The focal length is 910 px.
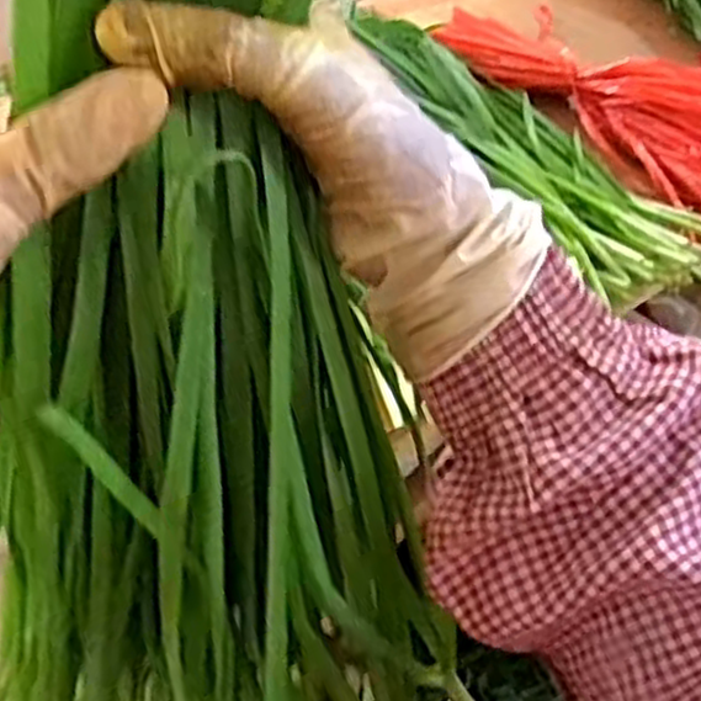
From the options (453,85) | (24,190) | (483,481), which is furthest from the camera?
(453,85)

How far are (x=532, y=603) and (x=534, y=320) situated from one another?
8.7 cm

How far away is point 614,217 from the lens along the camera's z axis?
1.830 ft

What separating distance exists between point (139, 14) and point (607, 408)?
17.5 centimetres

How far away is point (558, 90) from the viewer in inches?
27.20

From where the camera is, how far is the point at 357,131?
0.250 m

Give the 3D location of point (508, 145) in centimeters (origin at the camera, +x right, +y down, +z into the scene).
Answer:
(10.5, -13.6, 58.5)

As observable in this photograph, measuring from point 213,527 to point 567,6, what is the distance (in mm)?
706

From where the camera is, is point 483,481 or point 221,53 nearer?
point 221,53

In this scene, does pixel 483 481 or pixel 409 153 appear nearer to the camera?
pixel 409 153

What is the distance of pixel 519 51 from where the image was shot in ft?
2.363

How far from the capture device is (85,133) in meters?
0.214

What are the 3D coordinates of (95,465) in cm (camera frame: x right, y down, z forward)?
(-6.6, 2.9, 25.9)

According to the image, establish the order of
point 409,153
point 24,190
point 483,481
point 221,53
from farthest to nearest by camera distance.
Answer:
point 483,481, point 409,153, point 221,53, point 24,190

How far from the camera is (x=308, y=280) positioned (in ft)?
0.909

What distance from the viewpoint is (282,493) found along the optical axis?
27.9cm

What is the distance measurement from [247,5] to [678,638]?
22.2cm

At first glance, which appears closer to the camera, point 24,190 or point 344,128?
point 24,190

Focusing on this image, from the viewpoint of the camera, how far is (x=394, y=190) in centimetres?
26.0

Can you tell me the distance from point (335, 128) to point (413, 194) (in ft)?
0.098

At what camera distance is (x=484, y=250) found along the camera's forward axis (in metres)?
0.266

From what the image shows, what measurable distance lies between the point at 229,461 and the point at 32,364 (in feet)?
0.207

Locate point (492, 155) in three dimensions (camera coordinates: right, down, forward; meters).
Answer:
(0.092, -0.127, 0.576)
